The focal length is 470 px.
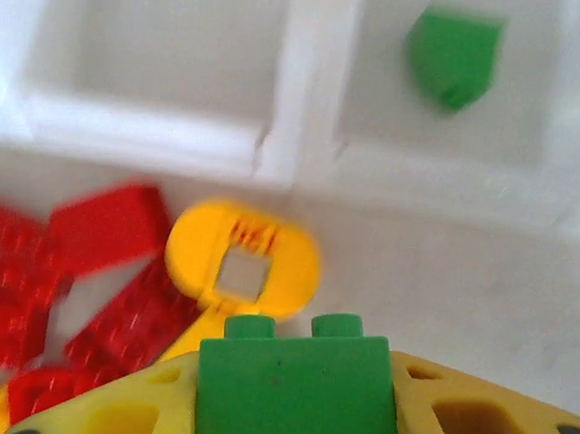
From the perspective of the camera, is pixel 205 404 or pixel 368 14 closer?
pixel 205 404

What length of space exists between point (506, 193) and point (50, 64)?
19.3 cm

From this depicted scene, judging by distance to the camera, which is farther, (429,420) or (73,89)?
(73,89)

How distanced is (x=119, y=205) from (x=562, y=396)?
0.718 feet

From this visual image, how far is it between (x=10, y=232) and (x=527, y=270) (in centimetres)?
23.5

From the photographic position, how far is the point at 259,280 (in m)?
0.190

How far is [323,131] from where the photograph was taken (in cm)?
16.3

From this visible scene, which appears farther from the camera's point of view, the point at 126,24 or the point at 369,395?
the point at 126,24

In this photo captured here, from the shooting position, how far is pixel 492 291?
0.220 metres

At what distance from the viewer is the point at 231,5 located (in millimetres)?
216

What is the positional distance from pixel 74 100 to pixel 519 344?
221 millimetres

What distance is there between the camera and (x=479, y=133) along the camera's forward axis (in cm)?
21.5

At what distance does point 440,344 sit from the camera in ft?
0.725

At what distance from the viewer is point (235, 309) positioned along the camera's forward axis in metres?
0.192

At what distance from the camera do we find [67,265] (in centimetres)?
19.3

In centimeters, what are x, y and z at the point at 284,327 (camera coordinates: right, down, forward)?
(-0.3, 5.2, 22.2)

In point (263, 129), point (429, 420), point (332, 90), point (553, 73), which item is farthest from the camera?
point (553, 73)

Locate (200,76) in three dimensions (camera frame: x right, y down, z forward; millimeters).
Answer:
(-42, -66, 217)

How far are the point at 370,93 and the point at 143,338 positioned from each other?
0.490ft

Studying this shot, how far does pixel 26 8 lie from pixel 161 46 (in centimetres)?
5.9

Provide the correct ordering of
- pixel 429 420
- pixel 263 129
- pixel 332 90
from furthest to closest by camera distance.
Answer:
1. pixel 263 129
2. pixel 332 90
3. pixel 429 420

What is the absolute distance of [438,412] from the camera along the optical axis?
0.071 metres

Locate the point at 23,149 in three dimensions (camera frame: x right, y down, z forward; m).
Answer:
(-0.129, -0.033, 0.223)
